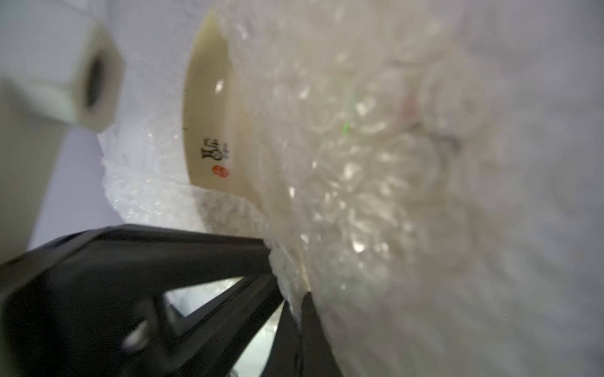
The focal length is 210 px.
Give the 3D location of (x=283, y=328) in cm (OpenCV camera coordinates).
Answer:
(-0.5, 4.6, 7.3)

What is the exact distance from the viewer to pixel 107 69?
0.069m

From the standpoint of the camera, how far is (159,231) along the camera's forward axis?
0.075 m

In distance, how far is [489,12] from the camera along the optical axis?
5.2 cm

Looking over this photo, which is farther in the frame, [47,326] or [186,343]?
[186,343]

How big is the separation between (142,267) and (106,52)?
6.3 cm

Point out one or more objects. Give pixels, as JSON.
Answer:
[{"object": "crinkled bubble wrap", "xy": [376, 163]}]

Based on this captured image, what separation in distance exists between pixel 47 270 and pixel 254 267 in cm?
5.8

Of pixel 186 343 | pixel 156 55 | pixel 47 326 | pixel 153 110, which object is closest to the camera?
pixel 47 326

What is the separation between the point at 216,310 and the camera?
0.279 ft

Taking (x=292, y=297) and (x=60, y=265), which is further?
(x=292, y=297)

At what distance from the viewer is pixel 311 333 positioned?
0.232 ft

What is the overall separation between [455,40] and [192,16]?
0.139 m

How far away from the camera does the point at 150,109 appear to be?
21.2cm

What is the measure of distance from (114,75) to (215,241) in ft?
0.212

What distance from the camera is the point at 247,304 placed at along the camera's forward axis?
0.284 ft

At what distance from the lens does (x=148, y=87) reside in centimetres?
20.0

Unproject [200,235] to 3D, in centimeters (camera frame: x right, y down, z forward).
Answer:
(-3.8, 1.8, 8.2)
